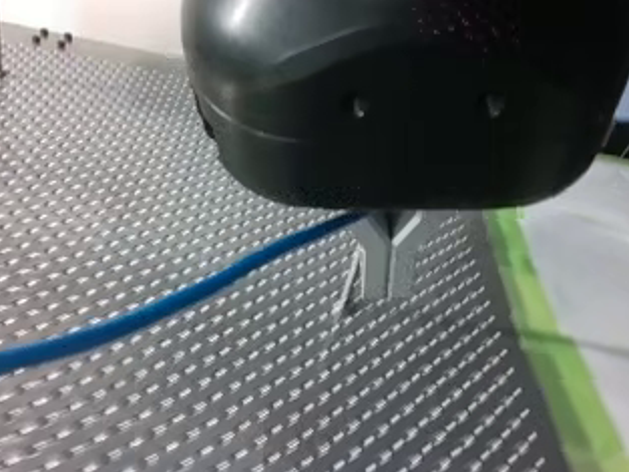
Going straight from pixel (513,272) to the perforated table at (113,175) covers 390 mm.
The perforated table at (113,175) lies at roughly 578 mm from the camera.
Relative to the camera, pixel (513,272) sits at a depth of 587 mm.
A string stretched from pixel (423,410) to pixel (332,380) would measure 66 mm.
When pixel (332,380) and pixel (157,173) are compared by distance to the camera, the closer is pixel (332,380).
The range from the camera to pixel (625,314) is 583 mm.
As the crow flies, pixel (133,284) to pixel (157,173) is 166 mm.
